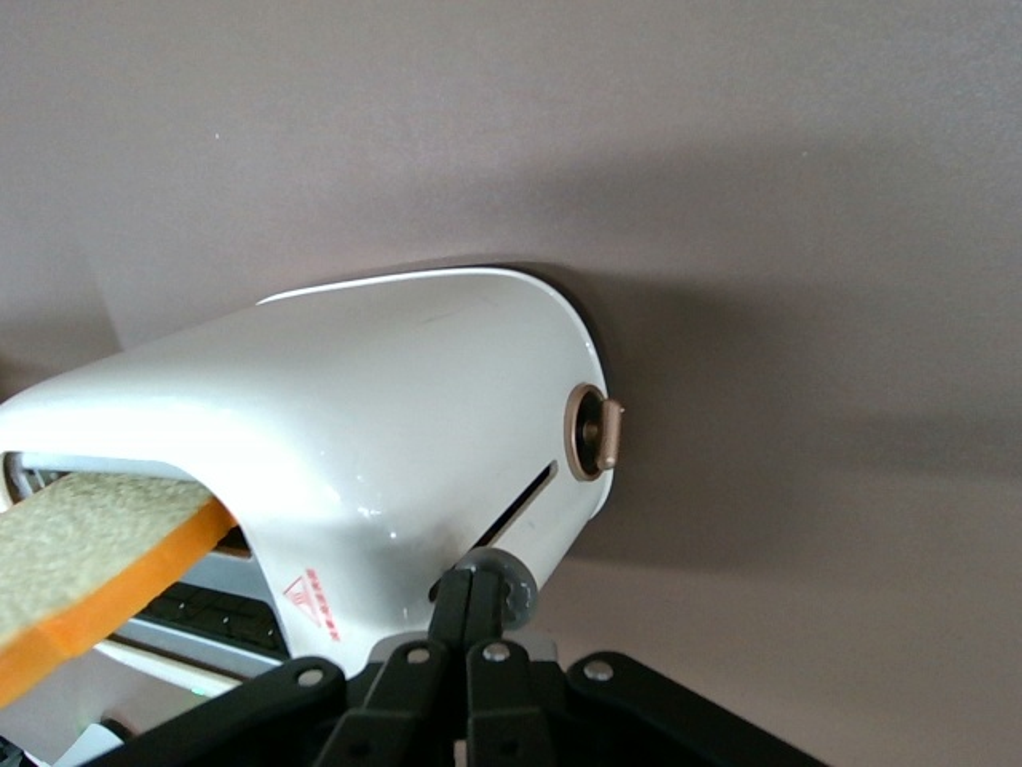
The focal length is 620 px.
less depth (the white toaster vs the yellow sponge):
the white toaster
